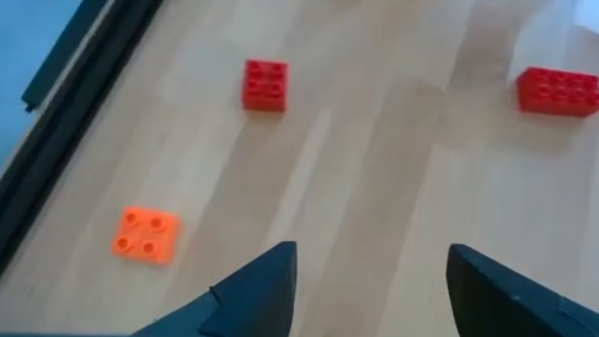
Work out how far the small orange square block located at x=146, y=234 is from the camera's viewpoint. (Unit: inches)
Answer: Depth: 10.4 inches.
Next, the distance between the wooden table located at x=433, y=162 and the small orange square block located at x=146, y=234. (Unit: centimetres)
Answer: Roughly 21.5 centimetres in a straight line.
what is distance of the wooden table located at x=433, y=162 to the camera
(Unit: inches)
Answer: Looks like 12.2 inches.
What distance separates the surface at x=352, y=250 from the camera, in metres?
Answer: 0.286 metres or so.
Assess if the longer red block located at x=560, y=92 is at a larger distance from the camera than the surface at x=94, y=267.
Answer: Yep
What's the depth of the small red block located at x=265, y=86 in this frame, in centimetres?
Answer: Depth: 30.3 centimetres.
